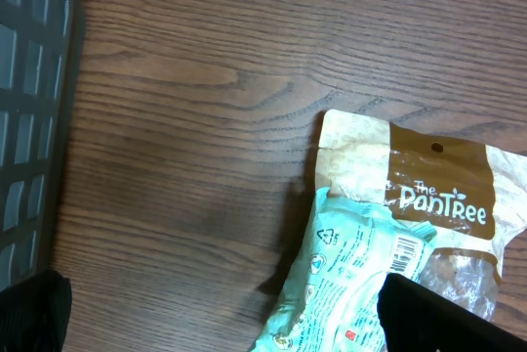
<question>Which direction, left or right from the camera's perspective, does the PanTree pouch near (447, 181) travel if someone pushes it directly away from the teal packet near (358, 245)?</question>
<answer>right</answer>
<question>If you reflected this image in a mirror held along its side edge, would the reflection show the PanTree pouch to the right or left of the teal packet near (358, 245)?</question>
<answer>left</answer>
